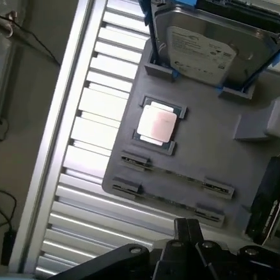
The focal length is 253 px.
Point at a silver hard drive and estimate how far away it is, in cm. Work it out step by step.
Position in the image: (206, 48)
Edge pixels: (154, 35), (277, 53)
Span in pixels = sqrt((277 - 154)**2 + (53 - 35)**2) = 124 px
Physical span ~ 10.4 cm
Distance from the camera = focal length * physical span / span in pixels = 253 * 10.4 / 124 = 21.2 cm
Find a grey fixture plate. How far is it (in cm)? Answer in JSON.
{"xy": [217, 147], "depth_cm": 31.9}
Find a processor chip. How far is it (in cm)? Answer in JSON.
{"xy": [156, 122], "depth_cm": 30.7}
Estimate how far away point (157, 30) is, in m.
0.210
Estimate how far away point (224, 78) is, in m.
0.276
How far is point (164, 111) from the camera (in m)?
0.306
